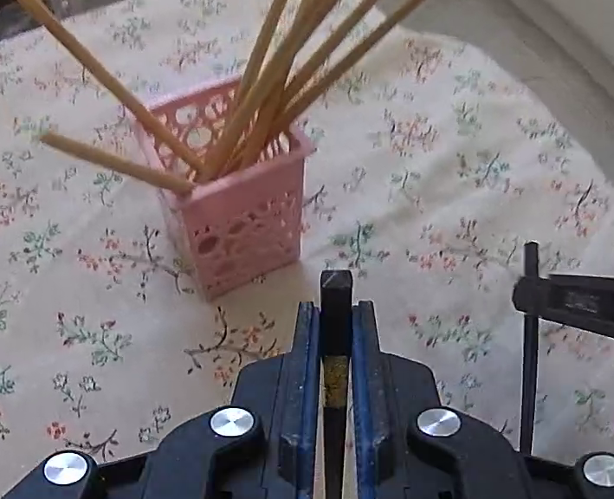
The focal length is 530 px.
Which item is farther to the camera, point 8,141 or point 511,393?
point 8,141

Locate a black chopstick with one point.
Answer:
(334, 454)

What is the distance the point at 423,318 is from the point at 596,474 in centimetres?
25.5

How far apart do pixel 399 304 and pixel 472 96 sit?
0.715 feet

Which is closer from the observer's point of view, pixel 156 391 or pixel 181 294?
pixel 156 391

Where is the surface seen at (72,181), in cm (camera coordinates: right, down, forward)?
(-17.6, -4.7, 37.0)

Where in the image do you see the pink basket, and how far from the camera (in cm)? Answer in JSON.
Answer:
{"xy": [245, 219], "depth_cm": 28.0}

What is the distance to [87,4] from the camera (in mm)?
994

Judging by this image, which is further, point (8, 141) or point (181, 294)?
point (8, 141)

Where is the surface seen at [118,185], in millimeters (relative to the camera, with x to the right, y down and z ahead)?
(-138, -44, 370)

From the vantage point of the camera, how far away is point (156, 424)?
0.276m

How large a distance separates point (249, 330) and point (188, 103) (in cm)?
13.5

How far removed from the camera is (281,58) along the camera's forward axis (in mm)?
234

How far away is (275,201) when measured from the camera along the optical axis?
281mm

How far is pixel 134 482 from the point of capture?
7.6cm

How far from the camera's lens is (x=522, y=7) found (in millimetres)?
1019

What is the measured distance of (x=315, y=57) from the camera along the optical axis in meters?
0.232

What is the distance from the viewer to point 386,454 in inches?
3.03

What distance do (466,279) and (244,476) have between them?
28.3cm
